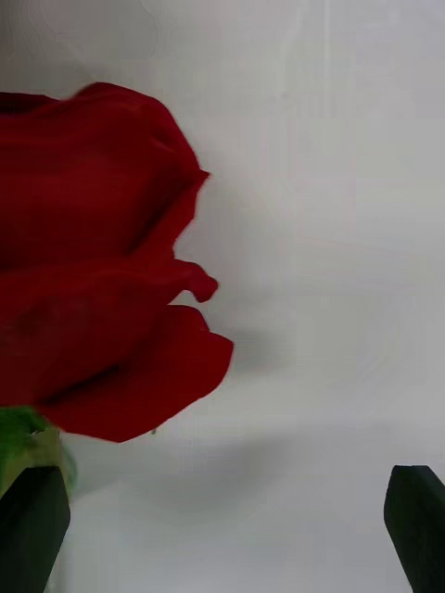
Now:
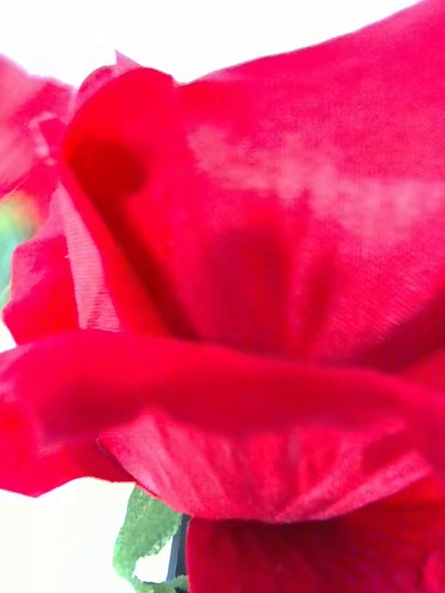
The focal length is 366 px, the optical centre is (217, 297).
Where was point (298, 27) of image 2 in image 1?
out of view
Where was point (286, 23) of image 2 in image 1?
out of view
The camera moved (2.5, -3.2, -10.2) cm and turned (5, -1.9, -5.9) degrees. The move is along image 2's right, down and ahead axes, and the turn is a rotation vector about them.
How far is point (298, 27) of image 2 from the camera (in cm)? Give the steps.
Match in image 1: out of view, so can't triangulate
Depth ≈ 18.0 cm
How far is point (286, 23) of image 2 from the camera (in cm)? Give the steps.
Match in image 1: out of view, so can't triangulate
Depth ≈ 17.9 cm
